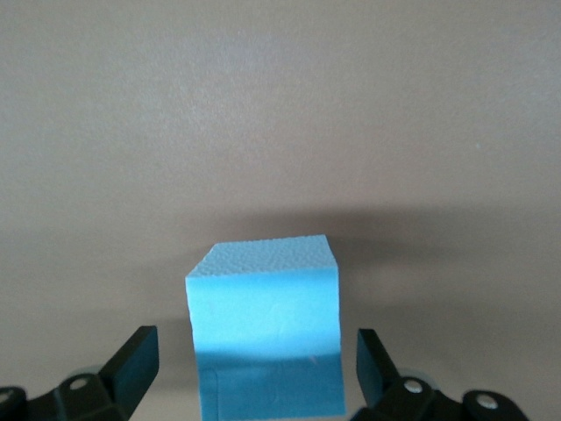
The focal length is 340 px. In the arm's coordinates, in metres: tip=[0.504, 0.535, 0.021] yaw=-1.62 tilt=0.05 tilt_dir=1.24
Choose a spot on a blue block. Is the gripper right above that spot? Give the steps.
Blue block: at (264, 296)
Where the gripper would land: (260, 335)
Offset right in the picture ≈ 0.006 m
Offset up in the picture ≈ 0.032 m
Picture right, in the arm's axes = (cos(yaw), sin(yaw)) = (cos(-1.62), sin(-1.62)) = (-0.049, -0.999)
Picture up, in the arm's axes = (-sin(yaw), cos(yaw)) = (0.999, -0.049)
Move = offset right × picture right + offset up × picture up = 0.006 × (-0.049, -0.999) + 0.032 × (0.999, -0.049) = (0.032, -0.008) m
New position = tip + move = (0.504, 0.535) + (0.032, -0.008) = (0.536, 0.527) m
Distance to move = √(0.032² + (-0.008)²) = 0.033 m
Lined up (within 0.02 m)? 0.033 ≥ 0.02, so no
